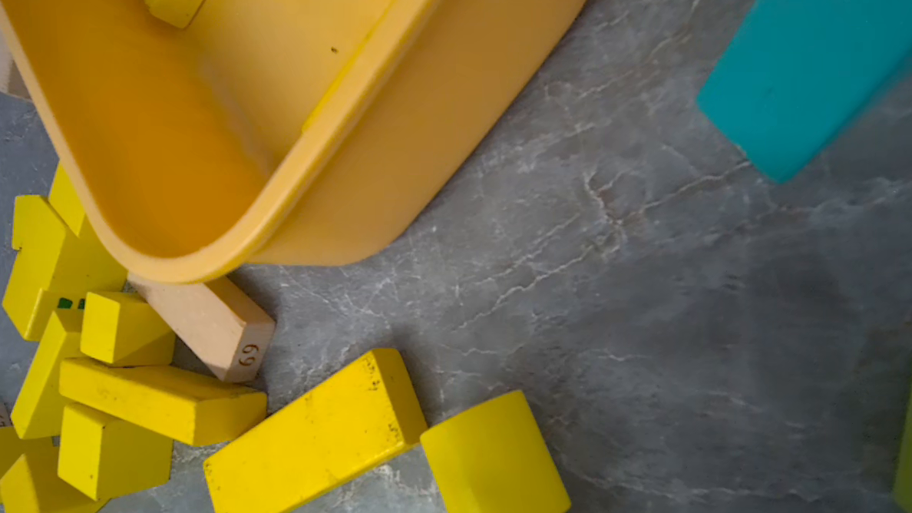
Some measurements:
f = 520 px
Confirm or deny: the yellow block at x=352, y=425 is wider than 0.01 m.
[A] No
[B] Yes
B
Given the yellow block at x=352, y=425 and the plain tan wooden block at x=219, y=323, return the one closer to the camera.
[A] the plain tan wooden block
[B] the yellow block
B
